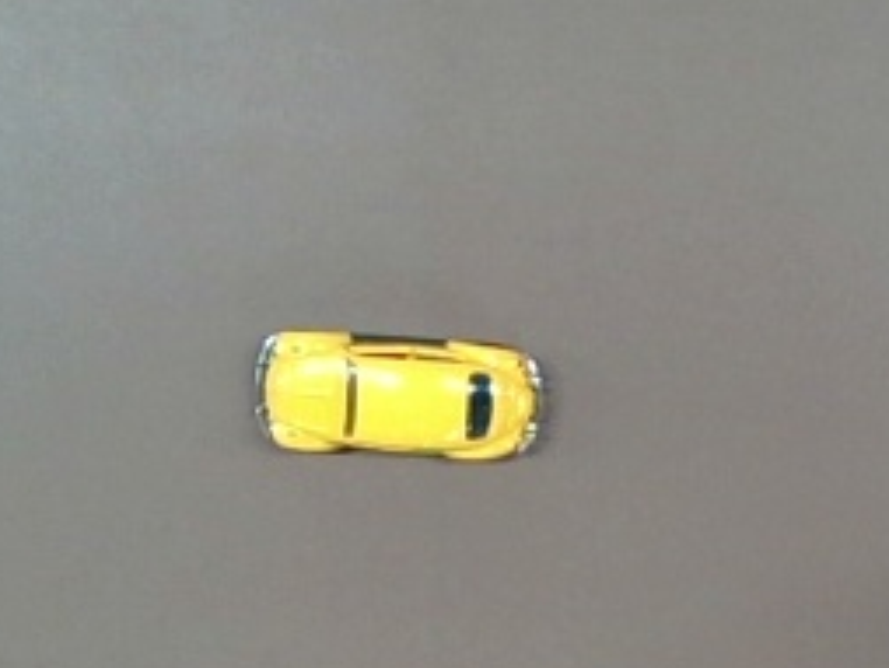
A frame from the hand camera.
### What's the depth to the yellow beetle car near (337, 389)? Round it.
20 inches.

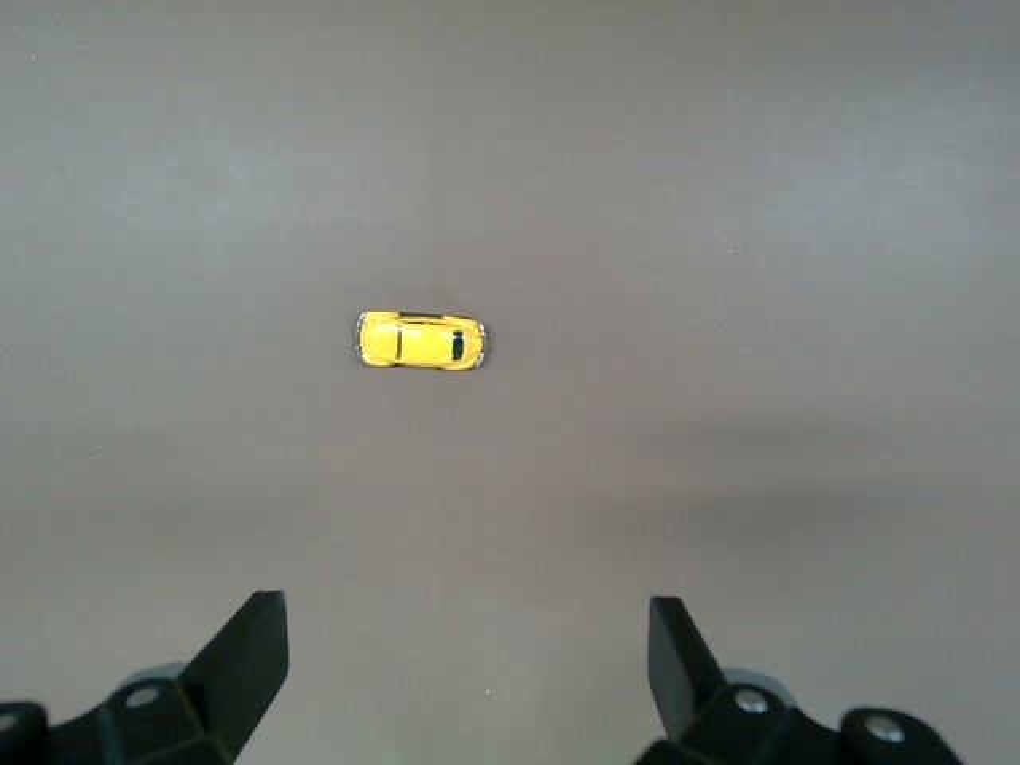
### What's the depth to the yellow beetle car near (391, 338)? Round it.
20 inches.

